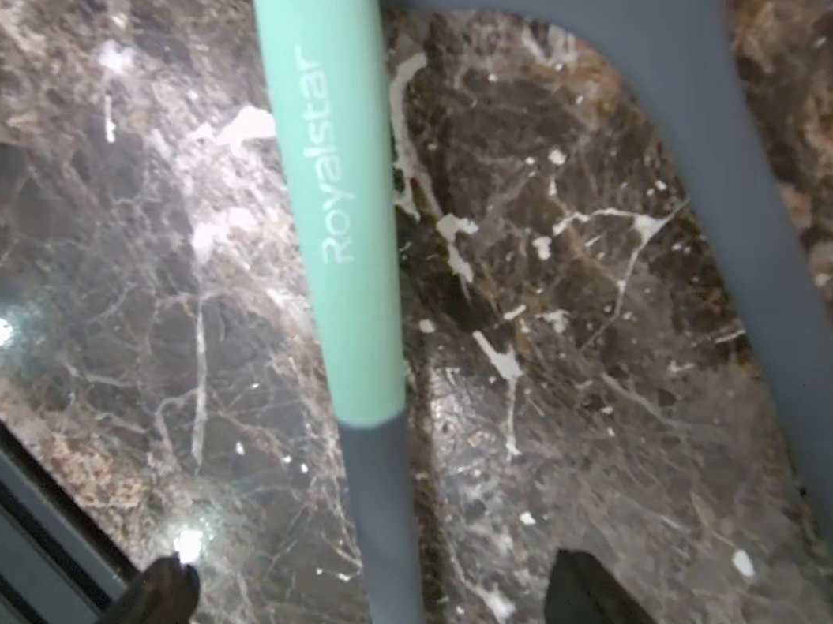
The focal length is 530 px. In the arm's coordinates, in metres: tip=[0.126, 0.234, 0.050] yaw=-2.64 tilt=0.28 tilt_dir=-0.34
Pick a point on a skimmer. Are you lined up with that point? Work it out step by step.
Skimmer: at (330, 178)
Spot straight below the gripper: (398, 487)
Error right in the image ≈ -0.011 m
Error up in the image ≈ 0.065 m
Image right, in the arm's axes = (cos(yaw), sin(yaw)) = (cos(-2.64), sin(-2.64)) = (-0.877, -0.481)
Image up, in the arm's axes = (-sin(yaw), cos(yaw)) = (0.481, -0.877)
Move = error right × image right + error up × image up = -0.011 × (-0.877, -0.481) + 0.065 × (0.481, -0.877) = (0.041, -0.052) m
New position = tip + move = (0.126, 0.234) + (0.041, -0.052) = (0.167, 0.182) m
Distance to move = √(0.041² + (-0.052)²) = 0.066 m
Lined up (within 0.02 m)? 0.066 ≥ 0.02, so no
